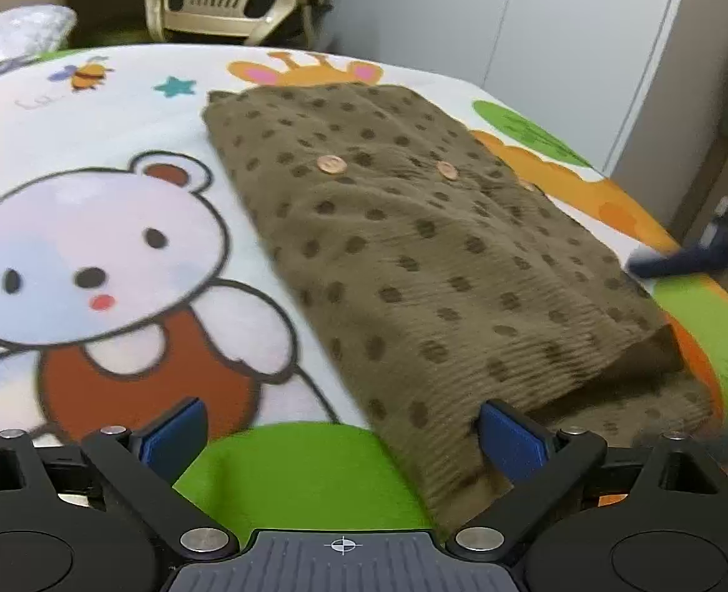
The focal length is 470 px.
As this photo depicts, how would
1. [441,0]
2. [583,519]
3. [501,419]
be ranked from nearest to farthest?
1. [583,519]
2. [501,419]
3. [441,0]

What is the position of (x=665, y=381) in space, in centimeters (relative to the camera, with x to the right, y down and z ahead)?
(15.0, 4.2, 19.5)

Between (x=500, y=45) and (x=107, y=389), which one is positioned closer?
(x=107, y=389)

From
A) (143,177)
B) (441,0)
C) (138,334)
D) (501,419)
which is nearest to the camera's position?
(501,419)

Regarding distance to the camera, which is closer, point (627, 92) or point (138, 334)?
point (138, 334)

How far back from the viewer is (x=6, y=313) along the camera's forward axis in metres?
0.18

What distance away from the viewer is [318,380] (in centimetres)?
20.0

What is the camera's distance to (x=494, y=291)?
19.6cm

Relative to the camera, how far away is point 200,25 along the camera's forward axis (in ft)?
3.20

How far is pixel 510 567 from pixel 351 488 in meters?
0.11

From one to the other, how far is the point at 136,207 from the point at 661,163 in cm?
98.4

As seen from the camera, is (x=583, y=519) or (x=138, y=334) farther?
(x=138, y=334)

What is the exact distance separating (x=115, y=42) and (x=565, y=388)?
4.961ft

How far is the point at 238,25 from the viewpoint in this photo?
97.0 cm

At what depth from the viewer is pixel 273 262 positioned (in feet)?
0.82

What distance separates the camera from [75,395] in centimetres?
16.6

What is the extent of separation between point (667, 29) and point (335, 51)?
1.15 meters

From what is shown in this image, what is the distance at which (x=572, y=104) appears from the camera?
774 mm

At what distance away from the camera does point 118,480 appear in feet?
0.23

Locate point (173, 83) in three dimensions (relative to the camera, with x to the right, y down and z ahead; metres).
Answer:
(-0.184, -0.207, 0.396)

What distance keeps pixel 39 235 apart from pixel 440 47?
1066 millimetres

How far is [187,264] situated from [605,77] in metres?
0.79

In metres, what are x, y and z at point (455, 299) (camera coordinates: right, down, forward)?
(0.038, 0.001, 0.191)
